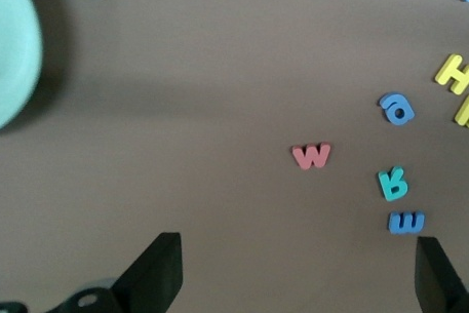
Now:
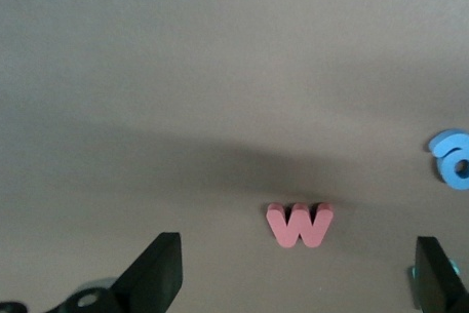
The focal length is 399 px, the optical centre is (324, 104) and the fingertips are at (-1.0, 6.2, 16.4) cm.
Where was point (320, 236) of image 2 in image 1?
[324, 160]
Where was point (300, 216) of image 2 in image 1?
[311, 150]
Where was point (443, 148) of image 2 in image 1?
[387, 103]
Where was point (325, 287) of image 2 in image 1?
[329, 191]
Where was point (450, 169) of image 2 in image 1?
[392, 115]
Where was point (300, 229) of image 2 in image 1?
[312, 158]
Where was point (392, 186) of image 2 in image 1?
[361, 127]
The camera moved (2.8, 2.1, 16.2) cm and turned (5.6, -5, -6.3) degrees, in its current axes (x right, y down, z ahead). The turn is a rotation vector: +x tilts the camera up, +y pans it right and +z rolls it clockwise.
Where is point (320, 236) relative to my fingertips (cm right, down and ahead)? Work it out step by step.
Match in image 1: (324, 160)
Lens distortion: small
Without the rotation = (324, 160) rotated by (-5.6, 5, 6.3) degrees = (351, 202)
Disparity in y = 202 - 236 = -34 px
Pixels from centre = 202 - 104 = 98 px
Depth = (focal length * move down - pixels from centre * move ahead) / disparity = (399 * 2.1 - 98 * 16.2) / (-34) = (837.9 - 1587.6) / (-34) = -749.7 / (-34) = 22.1 cm
Right of the camera = (x - centre x) * depth / focal length = (320 - 324) * 22.1 / 399 = -0.2 cm
Down from the camera = (y - centre y) * depth / focal length = (236 - 104) * 22.1 / 399 = 7.3 cm
Offset = (right, down, depth) - fingertips = (-0.2, 7.3, 22.1) - (-1.0, 6.2, 16.4) = (0.8, 1.1, 5.7) cm
If I closed now, would that point be between the fingertips? no
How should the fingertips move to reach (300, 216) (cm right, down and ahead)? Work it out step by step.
Match in image 1: (311, 150)
Lens distortion: small
Without the rotation = (311, 150) rotated by (-5.6, 5, 6.3) degrees = (339, 190)
Disparity in x = 339 - 300 = 39 px
Pixels from centre = 339 - 324 = 15 px
Depth = (focal length * move right - pixels from centre * move ahead) / disparity = (399 * 2.8 - 15 * 16.2) / 39 = (1117.2 - 243) / 39 = 874.2 / 39 = 22.4 cm
Right of the camera = (x - centre x) * depth / focal length = (300 - 324) * 22.4 / 399 = -1.3 cm
Down from the camera = (y - centre y) * depth / focal length = (216 - 104) * 22.4 / 399 = 6.3 cm
Offset = (right, down, depth) - fingertips = (-1.3, 6.3, 22.4) - (-1.0, 6.2, 16.4) = (-0.3, 0.1, 6.0) cm
If I closed now, would that point be between the fingertips? no
